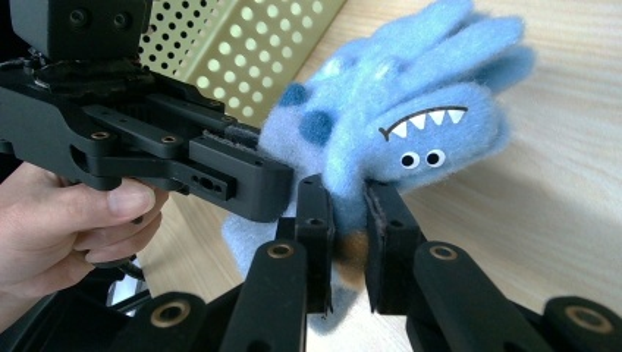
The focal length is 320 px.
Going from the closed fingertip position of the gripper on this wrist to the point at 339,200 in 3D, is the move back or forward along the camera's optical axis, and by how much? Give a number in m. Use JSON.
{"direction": "back", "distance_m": 0.024}

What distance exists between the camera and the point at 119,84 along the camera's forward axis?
0.513 feet

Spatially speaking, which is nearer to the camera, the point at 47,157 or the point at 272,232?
the point at 272,232

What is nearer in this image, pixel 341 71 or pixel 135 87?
pixel 341 71

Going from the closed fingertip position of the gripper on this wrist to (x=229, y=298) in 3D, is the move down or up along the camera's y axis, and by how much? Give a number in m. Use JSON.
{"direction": "down", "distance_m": 0.018}

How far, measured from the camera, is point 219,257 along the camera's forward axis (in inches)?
10.65

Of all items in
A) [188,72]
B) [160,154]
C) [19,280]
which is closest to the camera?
[160,154]

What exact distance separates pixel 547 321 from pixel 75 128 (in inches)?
5.79

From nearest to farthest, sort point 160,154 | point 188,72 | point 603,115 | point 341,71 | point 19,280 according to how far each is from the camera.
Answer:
1. point 341,71
2. point 160,154
3. point 603,115
4. point 19,280
5. point 188,72

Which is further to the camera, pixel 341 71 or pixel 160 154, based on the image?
pixel 160 154

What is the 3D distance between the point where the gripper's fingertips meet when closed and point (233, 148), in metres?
0.043

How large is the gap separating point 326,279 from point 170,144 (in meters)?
0.081

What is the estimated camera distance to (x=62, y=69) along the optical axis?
142 mm

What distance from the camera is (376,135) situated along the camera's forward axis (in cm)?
8.8

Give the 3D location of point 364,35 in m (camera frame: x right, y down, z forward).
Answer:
(0.043, -0.111, 0.252)

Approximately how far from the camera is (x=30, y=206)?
0.481 ft

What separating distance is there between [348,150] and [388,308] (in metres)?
0.042

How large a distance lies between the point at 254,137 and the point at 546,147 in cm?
13.7

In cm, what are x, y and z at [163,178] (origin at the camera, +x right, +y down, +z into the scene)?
(-5.8, 0.1, 12.6)

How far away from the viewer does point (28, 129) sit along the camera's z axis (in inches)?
5.07

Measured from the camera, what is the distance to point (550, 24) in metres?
0.169

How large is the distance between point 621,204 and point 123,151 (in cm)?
19.9

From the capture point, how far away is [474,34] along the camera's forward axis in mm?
81

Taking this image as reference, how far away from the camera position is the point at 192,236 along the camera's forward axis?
1.005ft

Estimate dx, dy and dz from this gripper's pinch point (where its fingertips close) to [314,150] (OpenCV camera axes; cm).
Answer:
(-0.8, -1.4, -1.5)

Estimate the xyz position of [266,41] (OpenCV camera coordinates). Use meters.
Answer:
(-0.035, -0.106, 0.251)

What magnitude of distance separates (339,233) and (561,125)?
0.133 m
